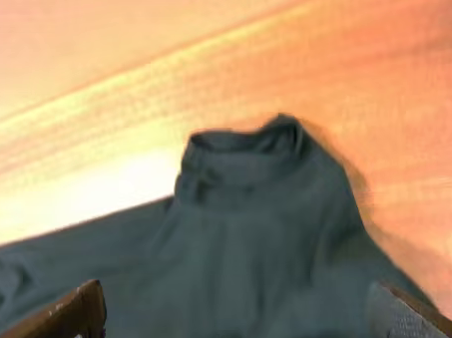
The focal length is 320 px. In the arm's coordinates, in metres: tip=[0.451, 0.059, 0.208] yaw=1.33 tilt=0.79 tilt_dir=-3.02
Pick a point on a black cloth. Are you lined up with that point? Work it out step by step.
Black cloth: at (236, 265)
Spot straight below the gripper: (324, 285)
Gap right in the picture: about -0.085 m
Gap up in the picture: about 0.017 m
Picture right, in the arm's axes = (cos(yaw), sin(yaw)) = (cos(1.33), sin(1.33)) = (0.238, 0.971)
Picture up, in the arm's axes = (-sin(yaw), cos(yaw)) = (-0.971, 0.238)
Move = gap right * picture right + gap up * picture up = -0.085 * (0.238, 0.971) + 0.017 * (-0.971, 0.238) = (-0.037, -0.078) m
Goal = tip + move = (0.451, 0.059) + (-0.037, -0.078) = (0.414, -0.019) m
Distance to move = sqrt((-0.037)^2 + (-0.078)^2) = 0.086 m
Lined up (within 0.02 m)? 0.086 >= 0.02, so no
